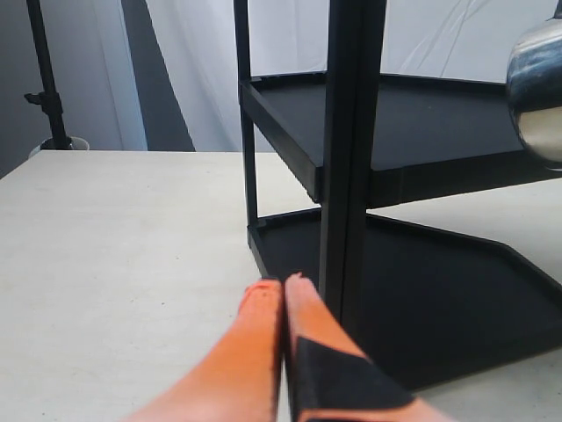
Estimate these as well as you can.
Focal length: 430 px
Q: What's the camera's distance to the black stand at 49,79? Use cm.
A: 80.4
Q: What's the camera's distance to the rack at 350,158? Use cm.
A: 21.9
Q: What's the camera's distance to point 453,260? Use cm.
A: 46.4
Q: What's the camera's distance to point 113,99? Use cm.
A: 108.6
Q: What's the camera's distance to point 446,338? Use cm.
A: 36.4
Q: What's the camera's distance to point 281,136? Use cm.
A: 29.7
